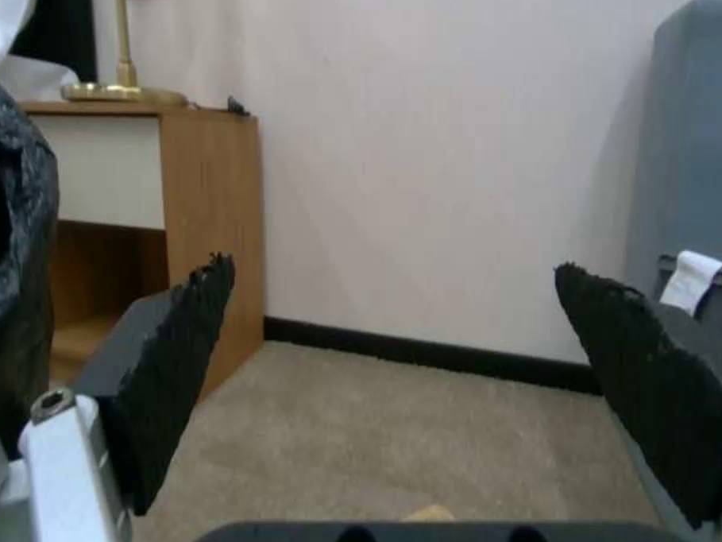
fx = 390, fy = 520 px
Camera distance of the surface at 590,82? Answer in m. Answer in a sentence.
The surface at 590,82 lies at roughly 0.745 m from the camera.

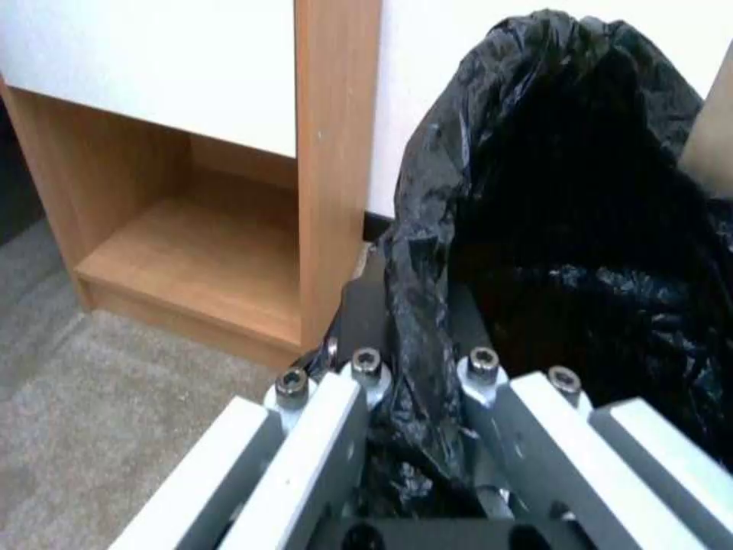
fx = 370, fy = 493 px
Camera distance of the surface at 553,33? Answer in m. Answer in a sentence.
The surface at 553,33 lies at roughly 0.138 m from the camera.

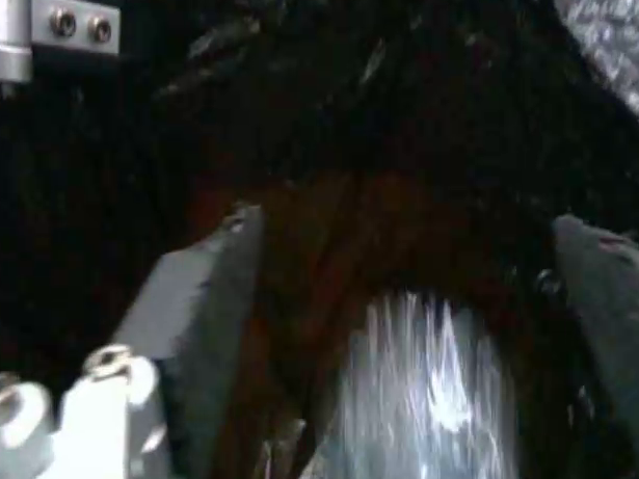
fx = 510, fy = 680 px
Camera distance of the surface at 399,129? Answer in m. Answer in a sentence.
The surface at 399,129 lies at roughly 0.228 m from the camera.

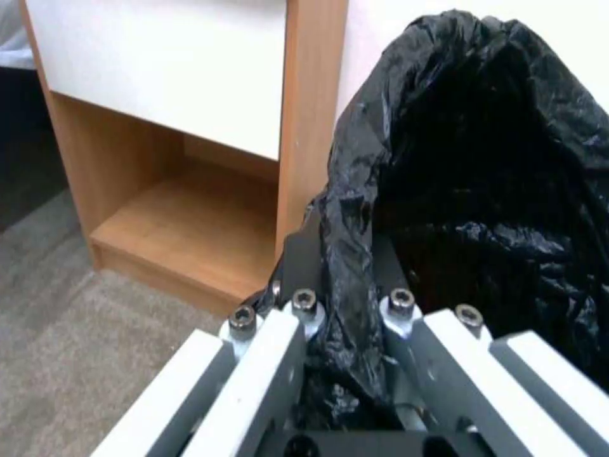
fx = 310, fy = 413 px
Camera distance of the surface at 457,41? Answer in m. Answer in a sentence.
The surface at 457,41 lies at roughly 0.134 m from the camera.

